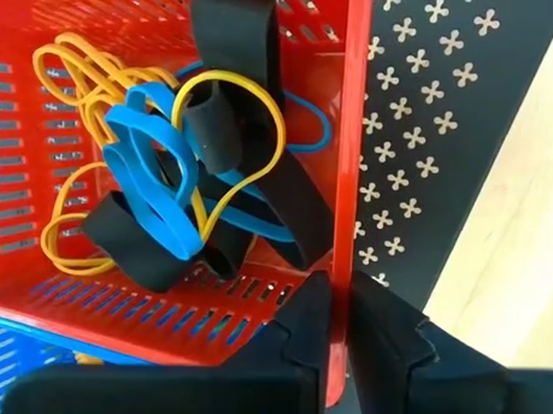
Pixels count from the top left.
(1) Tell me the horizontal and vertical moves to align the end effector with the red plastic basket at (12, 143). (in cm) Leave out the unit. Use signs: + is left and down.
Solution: (+12.4, -3.2)
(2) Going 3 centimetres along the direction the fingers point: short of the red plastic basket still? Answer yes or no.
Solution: yes
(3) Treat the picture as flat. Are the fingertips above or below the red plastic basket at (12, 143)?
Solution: below
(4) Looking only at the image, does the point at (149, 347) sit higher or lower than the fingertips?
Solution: lower
